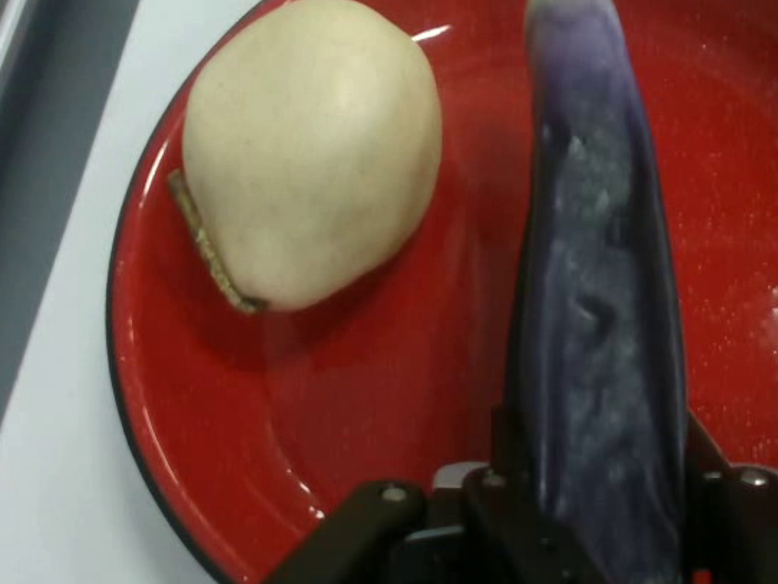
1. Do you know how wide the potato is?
81 millimeters
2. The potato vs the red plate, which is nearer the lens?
The potato
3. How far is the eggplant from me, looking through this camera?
160 millimeters
